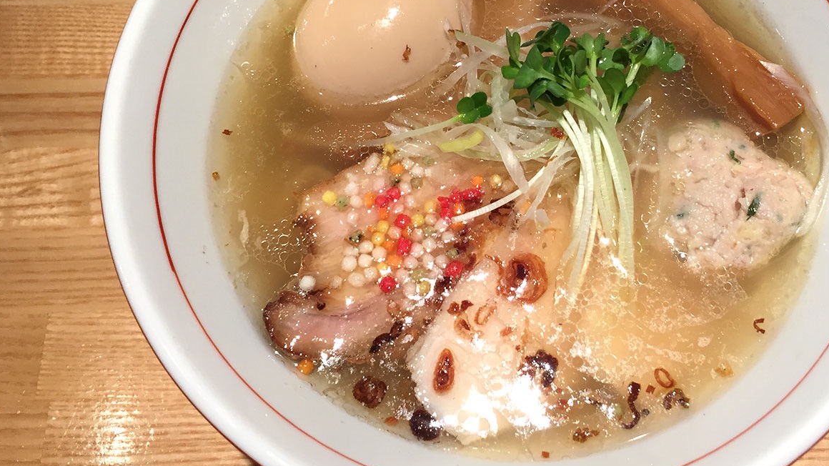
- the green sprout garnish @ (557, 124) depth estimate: 8in
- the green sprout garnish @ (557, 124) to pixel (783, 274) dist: 3in
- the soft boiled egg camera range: 8in
